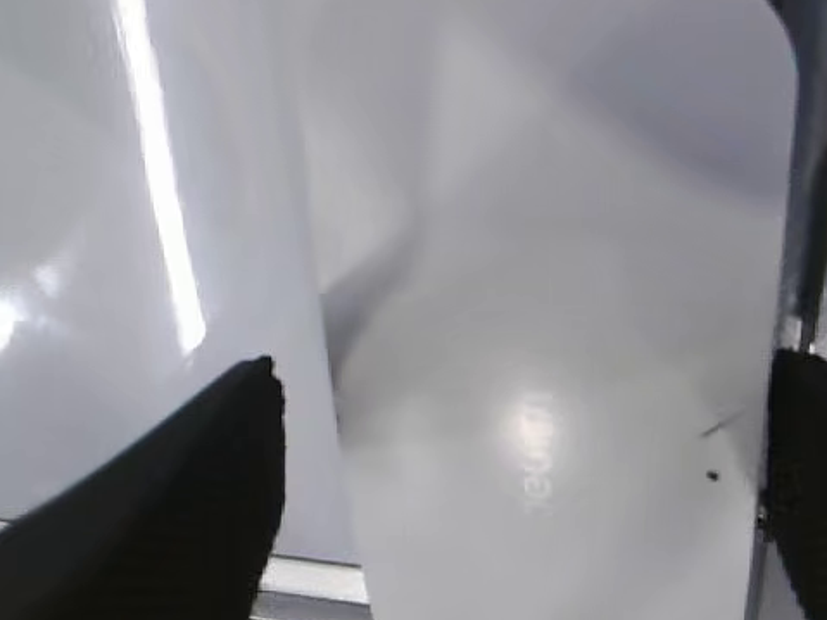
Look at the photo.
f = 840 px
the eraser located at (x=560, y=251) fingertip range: 0.028 metres.
